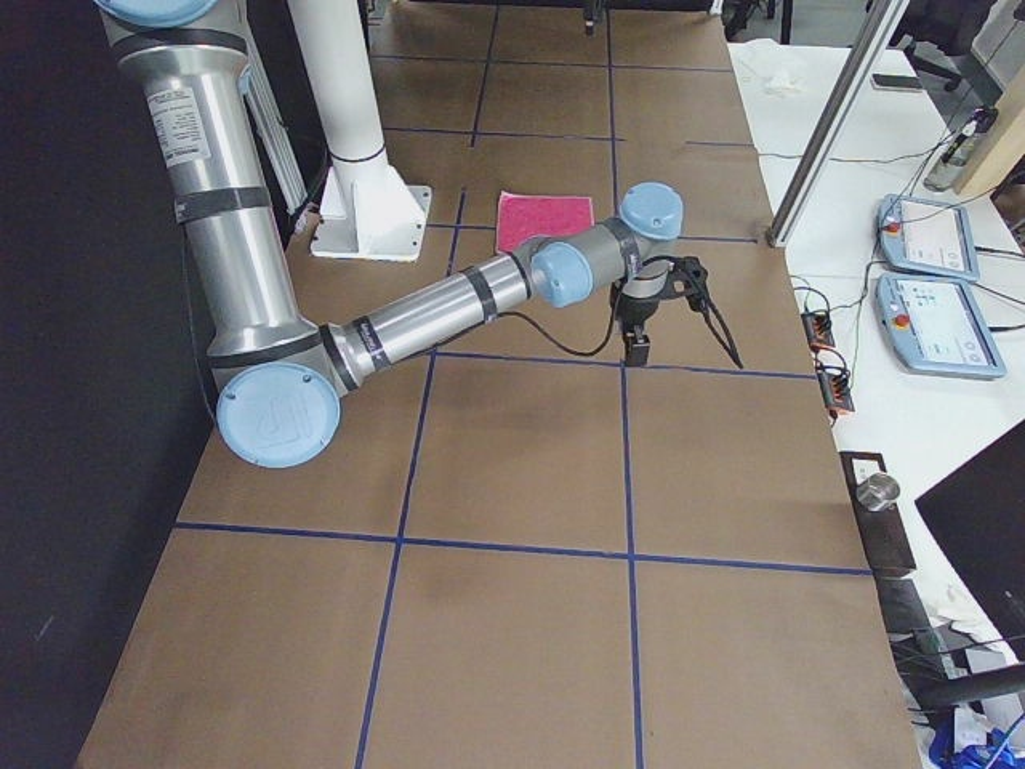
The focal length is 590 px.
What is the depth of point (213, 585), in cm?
98.0
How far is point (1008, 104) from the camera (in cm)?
154.1
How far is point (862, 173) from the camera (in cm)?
177.8
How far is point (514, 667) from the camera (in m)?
0.911
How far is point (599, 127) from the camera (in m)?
1.734
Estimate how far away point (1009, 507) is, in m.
0.824
